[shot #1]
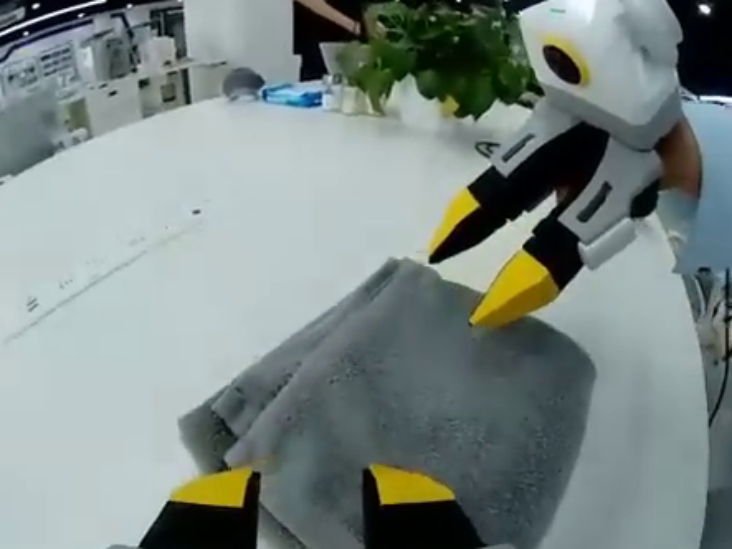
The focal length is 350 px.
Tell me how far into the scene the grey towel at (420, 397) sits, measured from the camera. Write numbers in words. sixteen centimetres
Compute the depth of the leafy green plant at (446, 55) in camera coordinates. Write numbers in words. fifty-five centimetres
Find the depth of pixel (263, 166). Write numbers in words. forty-six centimetres
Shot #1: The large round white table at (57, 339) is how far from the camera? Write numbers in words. nineteen centimetres
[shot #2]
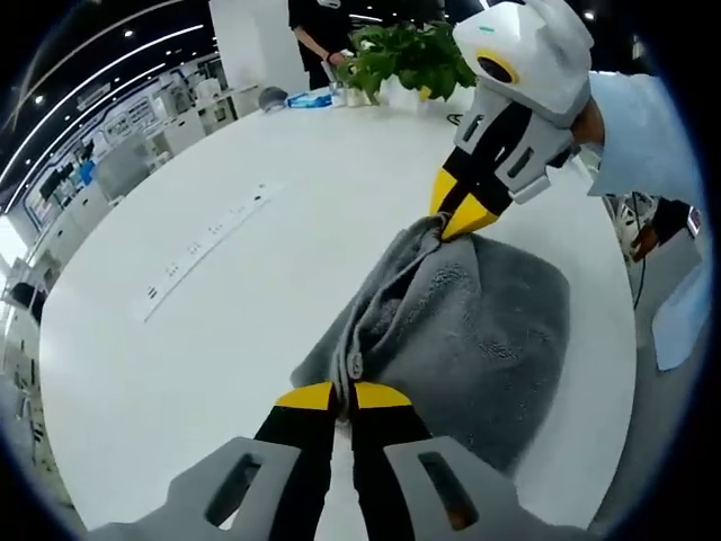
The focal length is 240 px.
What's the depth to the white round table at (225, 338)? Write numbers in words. nineteen centimetres
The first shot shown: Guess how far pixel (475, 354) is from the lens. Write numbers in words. eighteen centimetres
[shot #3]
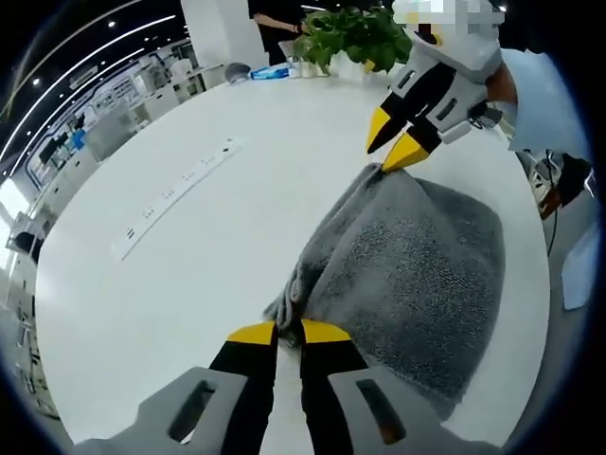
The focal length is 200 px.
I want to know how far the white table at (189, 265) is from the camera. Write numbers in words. eighteen centimetres
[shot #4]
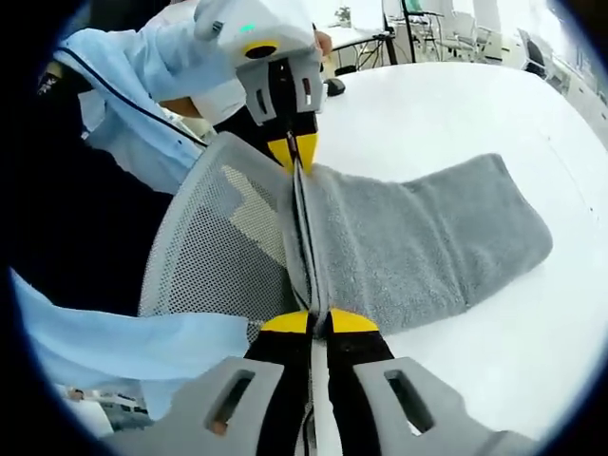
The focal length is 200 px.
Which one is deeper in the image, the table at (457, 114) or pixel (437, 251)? the table at (457, 114)
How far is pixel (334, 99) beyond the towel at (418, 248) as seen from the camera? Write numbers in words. twenty-seven centimetres
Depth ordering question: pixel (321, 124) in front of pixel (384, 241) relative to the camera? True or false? false
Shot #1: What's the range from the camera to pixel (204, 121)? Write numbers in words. sixty-five centimetres
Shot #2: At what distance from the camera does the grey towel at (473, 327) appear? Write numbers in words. fifteen centimetres
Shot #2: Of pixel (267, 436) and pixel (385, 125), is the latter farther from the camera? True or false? true
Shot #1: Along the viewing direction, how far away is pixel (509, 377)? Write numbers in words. sixteen centimetres
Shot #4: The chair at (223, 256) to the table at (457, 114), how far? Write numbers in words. fifty centimetres
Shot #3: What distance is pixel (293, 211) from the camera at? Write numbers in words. twenty-one centimetres
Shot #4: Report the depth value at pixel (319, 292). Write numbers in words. twelve centimetres
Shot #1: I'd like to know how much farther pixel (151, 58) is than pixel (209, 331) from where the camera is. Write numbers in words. two hundred ten centimetres
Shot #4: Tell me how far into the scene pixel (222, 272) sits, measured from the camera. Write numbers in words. twenty-one centimetres
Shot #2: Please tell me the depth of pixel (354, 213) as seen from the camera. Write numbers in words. twenty-eight centimetres
